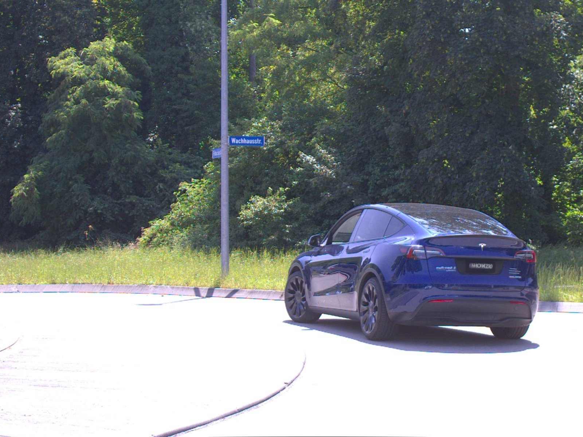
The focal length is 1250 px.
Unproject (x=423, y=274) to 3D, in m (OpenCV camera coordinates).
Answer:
(1.41, 0.59, 13.36)

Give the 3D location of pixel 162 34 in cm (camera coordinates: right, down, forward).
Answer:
(-579, -822, 5608)

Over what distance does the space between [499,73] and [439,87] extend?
3.32m

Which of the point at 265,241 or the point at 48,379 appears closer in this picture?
the point at 48,379

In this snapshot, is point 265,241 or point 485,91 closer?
point 485,91

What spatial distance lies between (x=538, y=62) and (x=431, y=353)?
73.3ft

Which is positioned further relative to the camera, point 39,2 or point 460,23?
point 39,2

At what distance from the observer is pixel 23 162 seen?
55.7 m

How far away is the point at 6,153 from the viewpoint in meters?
54.3

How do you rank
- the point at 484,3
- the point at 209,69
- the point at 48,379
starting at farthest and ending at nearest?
the point at 209,69 > the point at 484,3 > the point at 48,379

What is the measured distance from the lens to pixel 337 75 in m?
42.1

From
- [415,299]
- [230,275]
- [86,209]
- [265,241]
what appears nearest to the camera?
[415,299]

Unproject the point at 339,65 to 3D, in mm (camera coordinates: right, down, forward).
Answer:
(1532, -4912, 40190)

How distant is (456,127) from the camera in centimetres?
3430

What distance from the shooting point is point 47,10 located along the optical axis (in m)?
54.6

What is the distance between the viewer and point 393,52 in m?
35.2

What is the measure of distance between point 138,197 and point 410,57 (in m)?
14.3

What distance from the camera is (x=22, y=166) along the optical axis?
5550cm

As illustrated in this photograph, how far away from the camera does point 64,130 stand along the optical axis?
164ft

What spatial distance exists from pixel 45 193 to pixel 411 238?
111ft

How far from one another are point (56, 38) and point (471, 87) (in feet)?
90.3

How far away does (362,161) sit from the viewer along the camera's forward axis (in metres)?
37.3

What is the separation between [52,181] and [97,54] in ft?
19.6
